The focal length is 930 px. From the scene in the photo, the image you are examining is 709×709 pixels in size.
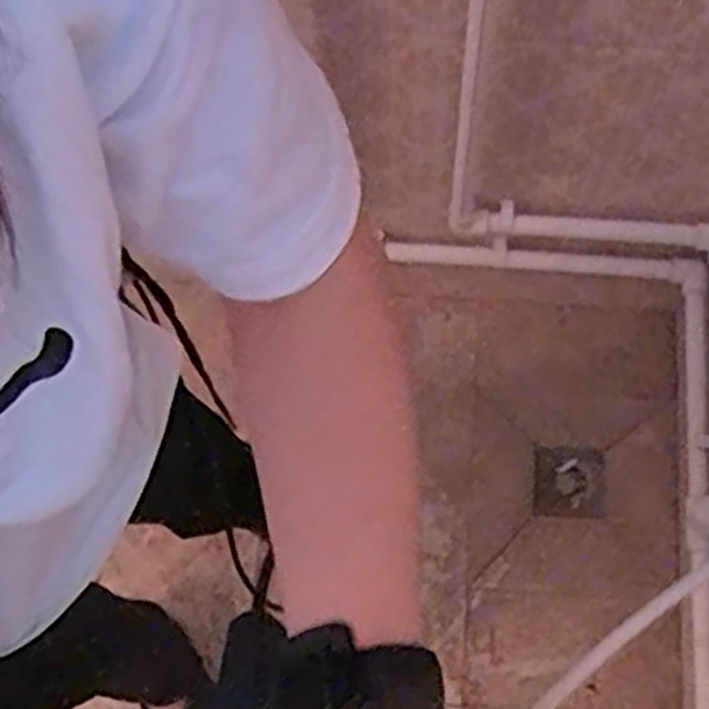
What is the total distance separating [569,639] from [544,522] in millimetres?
182

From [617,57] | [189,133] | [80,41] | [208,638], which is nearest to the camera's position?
[80,41]

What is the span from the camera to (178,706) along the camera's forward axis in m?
1.193

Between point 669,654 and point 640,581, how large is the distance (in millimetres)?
112

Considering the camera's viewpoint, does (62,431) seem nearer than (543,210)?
Yes

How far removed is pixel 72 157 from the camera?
234mm

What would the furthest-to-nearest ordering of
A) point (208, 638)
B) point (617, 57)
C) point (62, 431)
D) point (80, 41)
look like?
point (208, 638), point (617, 57), point (62, 431), point (80, 41)

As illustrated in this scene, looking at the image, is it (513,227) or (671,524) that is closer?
(513,227)

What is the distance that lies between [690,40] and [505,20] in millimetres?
178

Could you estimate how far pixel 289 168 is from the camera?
0.283m

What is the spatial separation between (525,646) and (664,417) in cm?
40.6

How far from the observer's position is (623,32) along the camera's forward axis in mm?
883

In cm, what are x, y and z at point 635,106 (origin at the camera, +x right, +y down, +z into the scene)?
(29.6, -26.0, 98.7)

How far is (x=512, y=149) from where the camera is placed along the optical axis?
3.460ft

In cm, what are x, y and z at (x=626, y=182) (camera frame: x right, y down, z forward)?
(32.2, -20.2, 110.0)

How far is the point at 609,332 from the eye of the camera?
55.71 inches

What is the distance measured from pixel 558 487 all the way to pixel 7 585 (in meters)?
1.060

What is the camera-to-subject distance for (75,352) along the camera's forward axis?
0.941ft

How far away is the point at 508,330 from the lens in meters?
1.493

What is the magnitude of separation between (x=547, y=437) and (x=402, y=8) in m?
0.766

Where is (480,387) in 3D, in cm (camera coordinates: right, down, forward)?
(20.4, 5.3, 150.2)

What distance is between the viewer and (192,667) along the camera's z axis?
1.262 meters

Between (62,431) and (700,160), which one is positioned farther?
(700,160)
